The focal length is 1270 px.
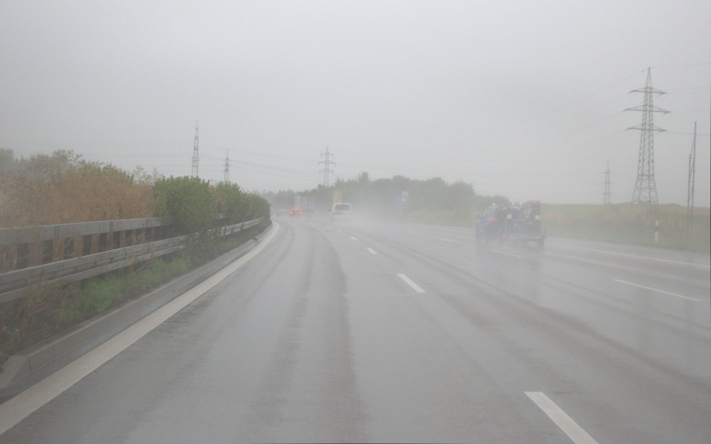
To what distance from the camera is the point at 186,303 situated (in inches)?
752

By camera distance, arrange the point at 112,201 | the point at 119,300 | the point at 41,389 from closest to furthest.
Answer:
the point at 41,389, the point at 119,300, the point at 112,201

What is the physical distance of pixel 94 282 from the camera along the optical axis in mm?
18829

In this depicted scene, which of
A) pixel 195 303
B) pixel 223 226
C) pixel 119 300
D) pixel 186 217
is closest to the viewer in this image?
pixel 119 300

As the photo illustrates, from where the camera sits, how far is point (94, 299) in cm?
1584

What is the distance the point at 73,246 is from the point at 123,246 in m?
4.06

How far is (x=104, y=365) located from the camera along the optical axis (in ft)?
38.6

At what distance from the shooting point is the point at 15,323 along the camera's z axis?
12.6m

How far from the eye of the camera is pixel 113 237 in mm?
19475

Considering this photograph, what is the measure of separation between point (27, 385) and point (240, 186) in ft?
125

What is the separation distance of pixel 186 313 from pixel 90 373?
6.20 m

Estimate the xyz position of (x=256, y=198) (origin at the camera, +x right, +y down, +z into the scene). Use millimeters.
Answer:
(-3671, -712, 48157)

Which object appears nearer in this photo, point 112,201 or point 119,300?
point 119,300

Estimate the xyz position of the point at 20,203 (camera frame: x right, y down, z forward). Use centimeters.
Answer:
(-374, -16, 1428)

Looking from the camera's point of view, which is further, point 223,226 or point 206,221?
point 223,226

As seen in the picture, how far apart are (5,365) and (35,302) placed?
1737 millimetres

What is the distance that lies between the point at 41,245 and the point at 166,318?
7.65ft

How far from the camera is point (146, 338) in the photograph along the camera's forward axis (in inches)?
567

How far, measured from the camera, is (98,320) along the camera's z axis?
14438 mm

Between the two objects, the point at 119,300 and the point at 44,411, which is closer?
the point at 44,411

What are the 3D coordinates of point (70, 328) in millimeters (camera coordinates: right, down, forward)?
(-3030, 1180, 13603)

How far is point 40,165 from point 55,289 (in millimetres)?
8185

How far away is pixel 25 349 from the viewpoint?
38.2 feet
